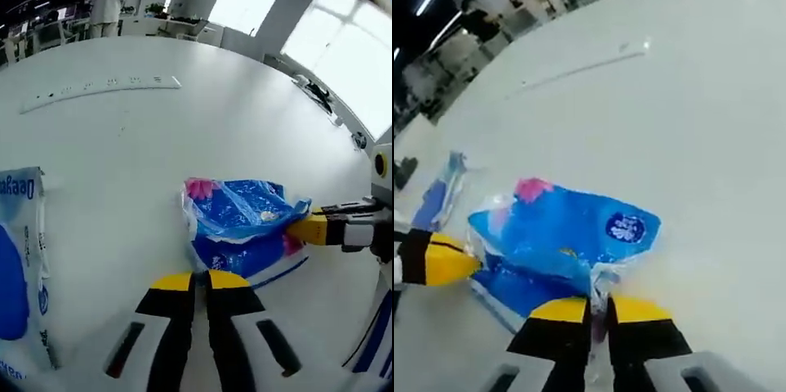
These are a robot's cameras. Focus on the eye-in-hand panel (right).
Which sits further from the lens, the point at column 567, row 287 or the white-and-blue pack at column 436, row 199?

white-and-blue pack at column 436, row 199

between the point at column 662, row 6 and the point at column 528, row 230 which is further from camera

point at column 662, row 6

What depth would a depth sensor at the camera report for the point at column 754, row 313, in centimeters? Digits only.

8.6

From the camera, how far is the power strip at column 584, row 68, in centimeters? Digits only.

31.8

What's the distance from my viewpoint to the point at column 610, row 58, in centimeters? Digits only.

29.5

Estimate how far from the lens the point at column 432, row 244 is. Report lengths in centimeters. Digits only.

14.7

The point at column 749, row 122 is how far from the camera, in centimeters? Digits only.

14.1

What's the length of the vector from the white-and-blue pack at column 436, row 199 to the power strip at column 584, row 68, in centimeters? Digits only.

28.6

